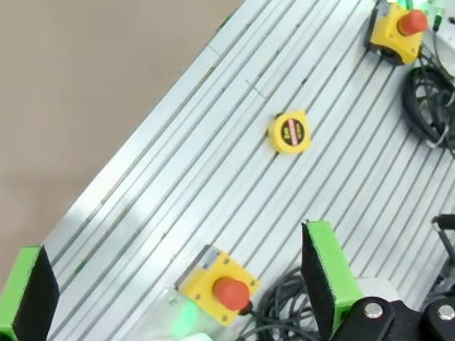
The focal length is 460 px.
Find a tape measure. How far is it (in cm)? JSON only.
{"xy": [287, 133], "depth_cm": 63.9}
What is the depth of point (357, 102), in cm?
70.0
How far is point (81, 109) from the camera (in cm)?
44.9
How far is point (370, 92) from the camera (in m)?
0.708
